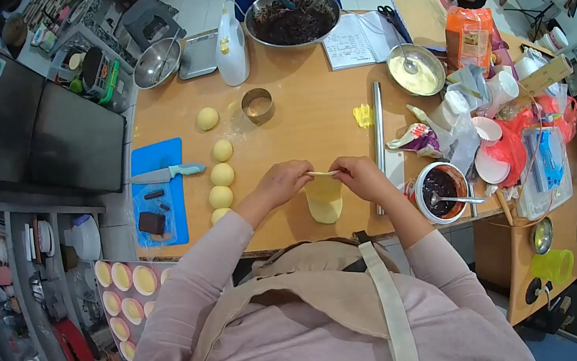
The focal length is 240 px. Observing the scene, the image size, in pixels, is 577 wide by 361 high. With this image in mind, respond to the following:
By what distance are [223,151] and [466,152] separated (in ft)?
1.960

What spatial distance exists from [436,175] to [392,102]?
237mm

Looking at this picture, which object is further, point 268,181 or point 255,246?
point 255,246

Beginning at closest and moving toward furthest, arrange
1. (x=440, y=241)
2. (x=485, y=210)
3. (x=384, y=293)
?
(x=384, y=293) < (x=440, y=241) < (x=485, y=210)

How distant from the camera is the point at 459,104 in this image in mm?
462

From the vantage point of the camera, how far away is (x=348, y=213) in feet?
1.874

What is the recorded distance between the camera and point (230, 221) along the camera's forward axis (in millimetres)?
398

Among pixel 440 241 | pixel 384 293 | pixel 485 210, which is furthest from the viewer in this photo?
pixel 485 210

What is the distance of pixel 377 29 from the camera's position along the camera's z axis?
0.615 m

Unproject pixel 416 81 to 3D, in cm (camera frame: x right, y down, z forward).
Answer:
(34.8, -28.4, 56.3)

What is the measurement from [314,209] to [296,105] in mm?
272

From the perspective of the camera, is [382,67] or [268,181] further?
[382,67]

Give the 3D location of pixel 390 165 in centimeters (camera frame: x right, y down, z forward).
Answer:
(25.7, -4.0, 57.2)

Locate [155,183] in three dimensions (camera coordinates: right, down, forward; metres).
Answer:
(-0.395, 0.006, 0.632)

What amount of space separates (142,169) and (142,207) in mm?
115

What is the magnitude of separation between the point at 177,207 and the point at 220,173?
0.553 ft

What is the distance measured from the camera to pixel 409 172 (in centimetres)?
56.3

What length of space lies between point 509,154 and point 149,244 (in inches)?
41.19

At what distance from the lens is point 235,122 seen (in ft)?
2.092

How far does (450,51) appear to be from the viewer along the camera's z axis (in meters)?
0.503

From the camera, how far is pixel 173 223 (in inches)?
23.59

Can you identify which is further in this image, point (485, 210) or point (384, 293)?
point (485, 210)

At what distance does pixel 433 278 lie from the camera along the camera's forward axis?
311 millimetres
